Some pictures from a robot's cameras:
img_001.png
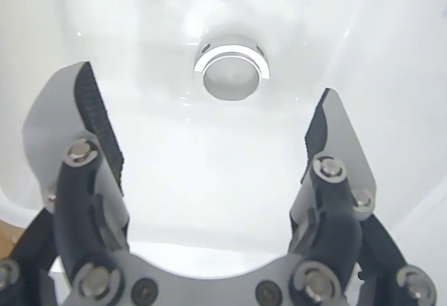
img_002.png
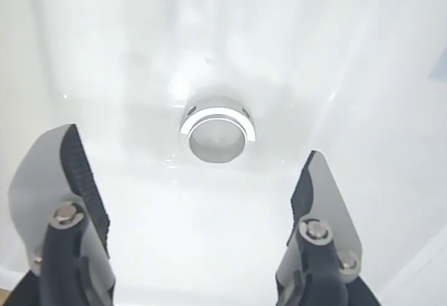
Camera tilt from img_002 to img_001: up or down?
down

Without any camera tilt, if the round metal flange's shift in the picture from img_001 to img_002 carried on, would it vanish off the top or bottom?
bottom

